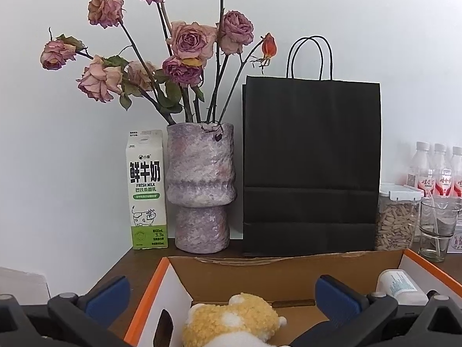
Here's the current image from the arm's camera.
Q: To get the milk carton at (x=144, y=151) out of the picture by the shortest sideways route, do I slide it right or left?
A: left
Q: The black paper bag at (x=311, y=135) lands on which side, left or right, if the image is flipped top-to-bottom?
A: right
